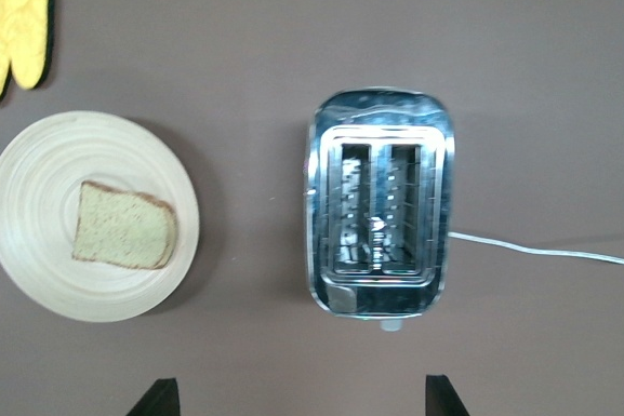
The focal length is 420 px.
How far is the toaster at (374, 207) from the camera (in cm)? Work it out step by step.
Actual size: about 15.5 cm
Endpoints: (304, 210), (450, 204)
Apparent size = sqrt((450 - 304)^2 + (210 - 204)^2) = 146 px
Depth = focal length * actual size / apparent size = 420 * 15.5 / 146 = 44.6 cm
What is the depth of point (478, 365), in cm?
66.1
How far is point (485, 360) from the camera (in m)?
0.659
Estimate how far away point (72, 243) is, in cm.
63.3
